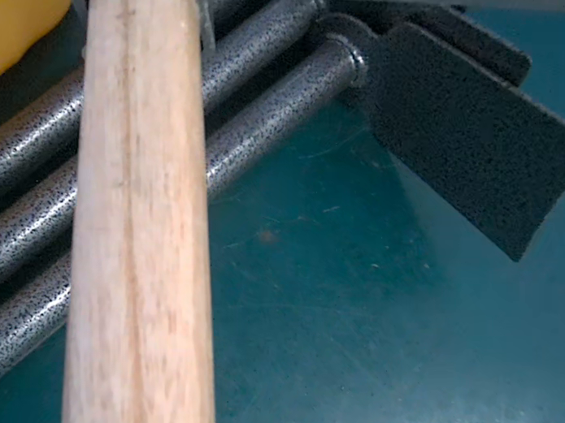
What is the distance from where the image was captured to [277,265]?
0.255 meters

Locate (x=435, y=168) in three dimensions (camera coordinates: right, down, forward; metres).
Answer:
(0.062, -0.016, 0.266)

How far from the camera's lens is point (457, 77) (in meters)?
0.235

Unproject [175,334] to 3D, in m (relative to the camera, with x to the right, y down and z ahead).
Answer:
(-0.018, 0.019, 0.088)

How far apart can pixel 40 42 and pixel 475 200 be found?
210 millimetres

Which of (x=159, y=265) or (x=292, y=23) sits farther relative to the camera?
(x=292, y=23)

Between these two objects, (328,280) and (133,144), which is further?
(328,280)

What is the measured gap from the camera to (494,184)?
0.247 metres

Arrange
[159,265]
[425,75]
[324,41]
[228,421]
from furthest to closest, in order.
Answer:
[324,41]
[425,75]
[228,421]
[159,265]

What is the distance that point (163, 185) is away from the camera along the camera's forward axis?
102 millimetres

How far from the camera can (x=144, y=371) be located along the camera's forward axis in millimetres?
83

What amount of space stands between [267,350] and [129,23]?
15.8cm

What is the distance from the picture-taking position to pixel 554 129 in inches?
8.58

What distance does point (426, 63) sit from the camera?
243mm

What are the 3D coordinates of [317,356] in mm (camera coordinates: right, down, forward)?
(13, 60, 247)

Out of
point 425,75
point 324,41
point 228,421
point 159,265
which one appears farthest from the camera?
point 324,41

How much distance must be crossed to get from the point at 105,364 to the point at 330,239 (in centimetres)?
19.0

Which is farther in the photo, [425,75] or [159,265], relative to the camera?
[425,75]

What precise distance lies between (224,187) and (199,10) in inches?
4.60

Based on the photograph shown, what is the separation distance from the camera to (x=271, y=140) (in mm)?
250

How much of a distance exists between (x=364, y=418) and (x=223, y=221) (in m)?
0.099

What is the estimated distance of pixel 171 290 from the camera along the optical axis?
0.092 metres

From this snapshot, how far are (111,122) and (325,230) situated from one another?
17.1cm
